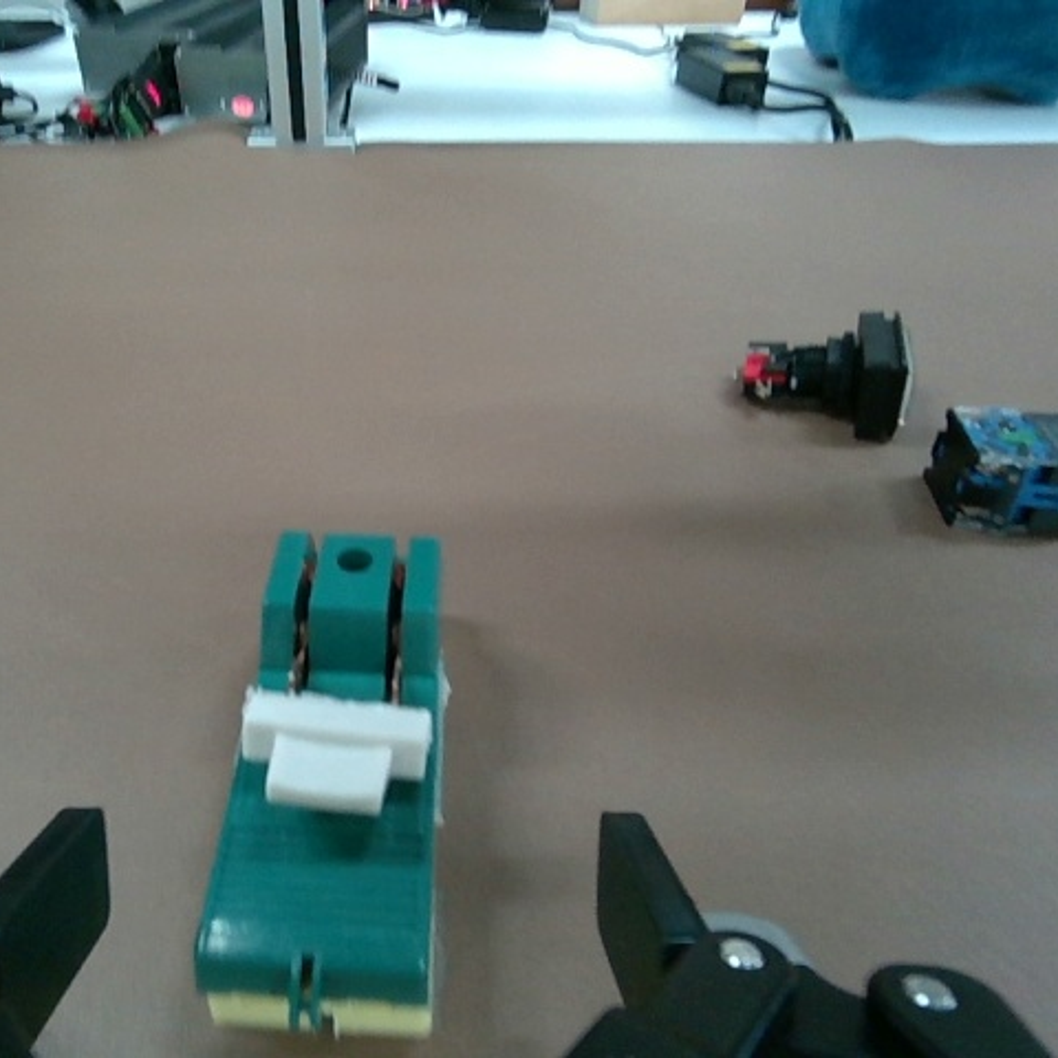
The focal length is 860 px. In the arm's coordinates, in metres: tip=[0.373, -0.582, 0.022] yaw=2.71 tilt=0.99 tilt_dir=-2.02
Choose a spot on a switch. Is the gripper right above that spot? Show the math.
Switch: pixel (333, 825)
Going straight down, the gripper lands at: (352, 862)
Error right in the image: about -0.005 m
Error up in the image: about 0.008 m
Image right, in the arm's axes = (cos(yaw), sin(yaw)) = (cos(2.71), sin(2.71)) = (-0.908, 0.418)
Image up, in the arm's axes = (-sin(yaw), cos(yaw)) = (-0.418, -0.908)
Move = error right * image right + error up * image up = -0.005 * (-0.908, 0.418) + 0.008 * (-0.418, -0.908) = (0.001, -0.009) m
New position = tip + move = (0.373, -0.582) + (0.001, -0.009) = (0.374, -0.591) m
Length of the move = sqrt(0.001^2 + (-0.009)^2) = 0.009 m
Lined up (within 0.02 m)? 0.009 < 0.02, so yes
